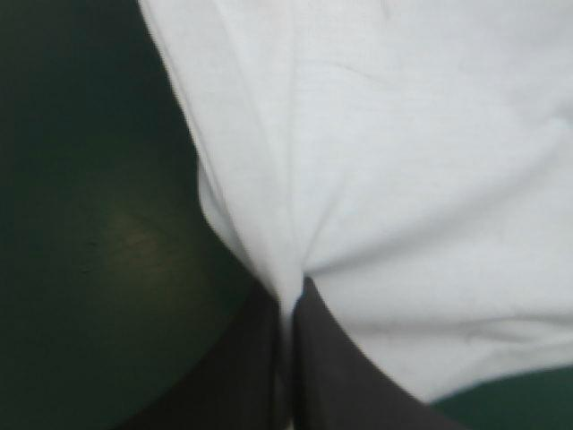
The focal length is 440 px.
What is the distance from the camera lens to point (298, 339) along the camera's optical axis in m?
0.087

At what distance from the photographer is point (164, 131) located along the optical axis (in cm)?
17.3

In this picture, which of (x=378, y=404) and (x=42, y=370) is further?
(x=42, y=370)

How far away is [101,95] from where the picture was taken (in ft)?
0.560

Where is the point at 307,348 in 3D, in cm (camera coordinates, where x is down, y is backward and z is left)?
(2.9, -8.2, -0.5)

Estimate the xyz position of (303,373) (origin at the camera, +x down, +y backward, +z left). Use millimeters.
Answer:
(31, -75, -4)

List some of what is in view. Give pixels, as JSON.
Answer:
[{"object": "T-shirt", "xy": [385, 161]}]

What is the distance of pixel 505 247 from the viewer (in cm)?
17.6

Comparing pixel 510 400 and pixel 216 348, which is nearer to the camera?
pixel 216 348

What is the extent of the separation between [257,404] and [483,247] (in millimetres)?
138

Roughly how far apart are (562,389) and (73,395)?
0.214 meters

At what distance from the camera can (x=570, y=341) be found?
185mm

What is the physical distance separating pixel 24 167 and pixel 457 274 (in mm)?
175

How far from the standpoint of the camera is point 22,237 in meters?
0.187

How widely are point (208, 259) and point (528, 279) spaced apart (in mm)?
128

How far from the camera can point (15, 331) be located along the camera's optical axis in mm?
194

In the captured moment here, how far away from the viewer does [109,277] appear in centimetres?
18.9

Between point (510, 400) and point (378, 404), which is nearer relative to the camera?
point (378, 404)
